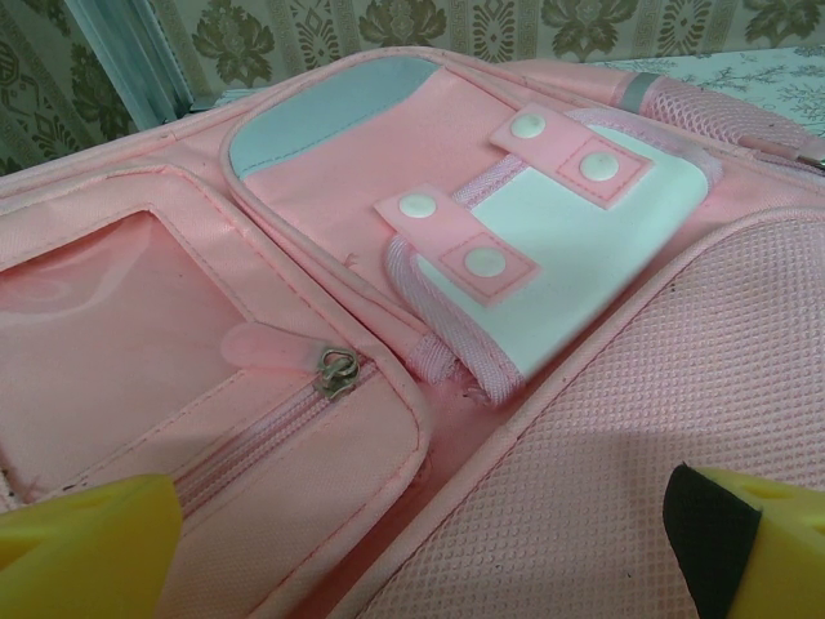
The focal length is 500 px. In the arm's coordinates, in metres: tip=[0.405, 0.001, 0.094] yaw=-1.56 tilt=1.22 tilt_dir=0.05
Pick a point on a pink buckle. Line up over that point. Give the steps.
Pink buckle: pixel (554, 145)
Where the gripper would land: (434, 528)
Error right in the picture ≈ 0.048 m
Error up in the picture ≈ 0.131 m
Picture right, in the arm's axes = (cos(yaw), sin(yaw)) = (cos(-1.56), sin(-1.56)) = (0.011, -1.000)
Picture up, in the arm's axes = (-sin(yaw), cos(yaw)) = (1.000, 0.011)
Move = error right * picture right + error up * picture up = 0.048 * (0.011, -1.000) + 0.131 * (1.000, 0.011) = (0.132, -0.047) m
Target = tip + move = (0.405, 0.001) + (0.132, -0.047) = (0.537, -0.046) m
Distance to move = sqrt(0.132^2 + (-0.047)^2) = 0.140 m
Already lined up (within 0.02 m)? 0.140 >= 0.02, so no
